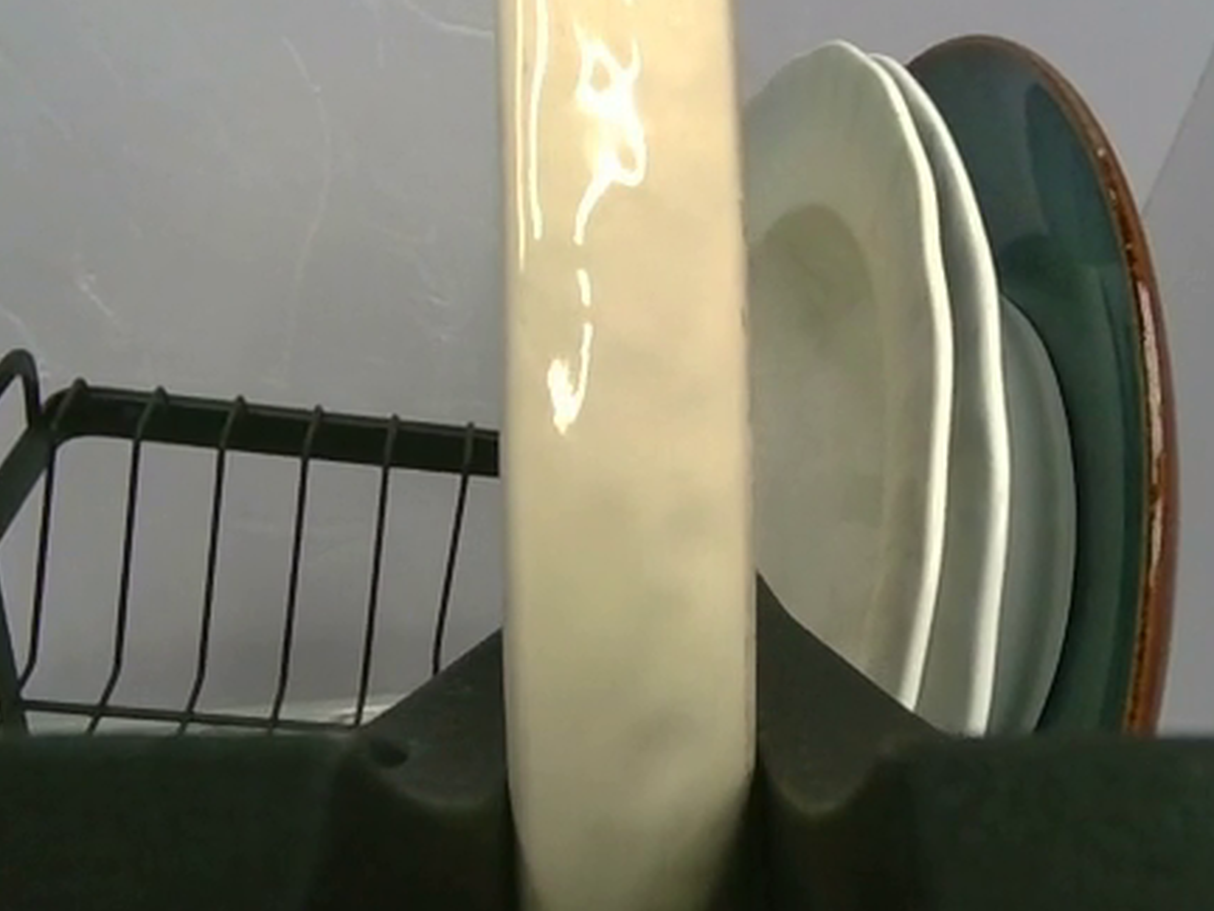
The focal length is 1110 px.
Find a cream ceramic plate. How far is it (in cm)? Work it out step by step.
Location: (625, 274)
Endpoints: (506, 392), (745, 389)
Size in pixels = sqrt((745 - 506)^2 + (392 - 389)^2) = 239 px
Physical size: about 1.5 cm
Depth = focal length * physical size / size in pixels = 1110 * 1.5 / 239 = 7.0 cm
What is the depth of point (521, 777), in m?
0.068
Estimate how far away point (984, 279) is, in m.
0.155
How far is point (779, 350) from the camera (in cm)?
27.7
